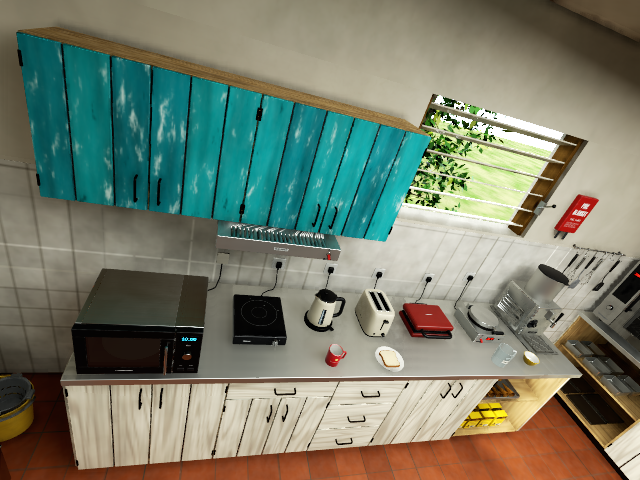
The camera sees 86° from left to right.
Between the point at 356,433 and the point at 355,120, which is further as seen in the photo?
the point at 356,433

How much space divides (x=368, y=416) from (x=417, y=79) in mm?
2005

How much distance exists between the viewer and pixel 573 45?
1.826m

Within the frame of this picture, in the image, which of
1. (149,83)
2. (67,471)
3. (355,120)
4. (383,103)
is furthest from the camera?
(67,471)

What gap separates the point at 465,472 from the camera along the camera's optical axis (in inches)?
99.72

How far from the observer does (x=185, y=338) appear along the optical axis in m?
1.470

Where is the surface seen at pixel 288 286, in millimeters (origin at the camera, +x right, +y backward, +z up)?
(-216, -2342, -319)

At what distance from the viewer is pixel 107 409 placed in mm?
1627

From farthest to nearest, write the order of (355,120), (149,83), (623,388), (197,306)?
(623,388) → (197,306) → (355,120) → (149,83)

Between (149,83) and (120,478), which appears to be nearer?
(149,83)

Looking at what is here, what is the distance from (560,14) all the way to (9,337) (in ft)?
11.808

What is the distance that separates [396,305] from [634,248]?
7.207 ft

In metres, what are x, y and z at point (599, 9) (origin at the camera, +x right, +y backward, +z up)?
(1.292, -1.577, 1.066)

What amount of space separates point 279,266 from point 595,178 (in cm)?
227.2

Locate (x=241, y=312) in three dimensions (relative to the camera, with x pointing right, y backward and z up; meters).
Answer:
(-0.448, -1.945, -0.413)

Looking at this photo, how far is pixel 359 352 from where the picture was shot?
2023 mm

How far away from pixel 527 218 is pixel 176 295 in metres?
2.420

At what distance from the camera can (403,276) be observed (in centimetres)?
251.9

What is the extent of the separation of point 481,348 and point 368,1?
2197mm

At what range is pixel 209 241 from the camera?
202.2 centimetres

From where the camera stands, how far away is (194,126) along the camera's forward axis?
1.358 m

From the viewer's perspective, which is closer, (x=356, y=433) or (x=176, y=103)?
(x=176, y=103)

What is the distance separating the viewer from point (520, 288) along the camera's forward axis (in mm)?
2632
